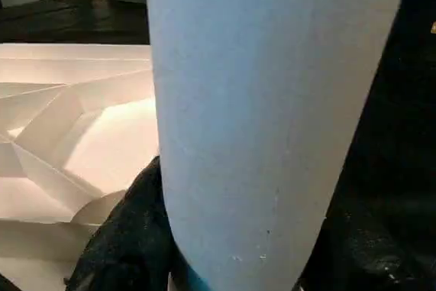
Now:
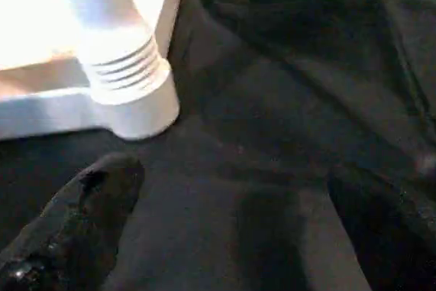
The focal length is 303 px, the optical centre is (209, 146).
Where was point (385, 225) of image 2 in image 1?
on the gripper
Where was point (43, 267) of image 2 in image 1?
on the gripper
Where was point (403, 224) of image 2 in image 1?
on the gripper
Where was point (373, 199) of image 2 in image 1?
on the gripper
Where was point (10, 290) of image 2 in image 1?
on the gripper
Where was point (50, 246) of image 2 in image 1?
on the gripper
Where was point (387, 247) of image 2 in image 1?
on the gripper
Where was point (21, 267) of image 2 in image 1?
on the gripper
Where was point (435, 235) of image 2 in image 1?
on the gripper
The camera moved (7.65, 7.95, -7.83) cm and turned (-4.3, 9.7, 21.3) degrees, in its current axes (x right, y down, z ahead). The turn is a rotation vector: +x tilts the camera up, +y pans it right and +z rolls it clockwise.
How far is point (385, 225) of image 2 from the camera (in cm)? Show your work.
Same point in image 1: it moves with the camera, so can't triangulate
Estimated depth ≈ 7.2 cm
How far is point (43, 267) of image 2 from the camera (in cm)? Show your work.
Same point in image 1: it moves with the camera, so can't triangulate
Estimated depth ≈ 5.5 cm
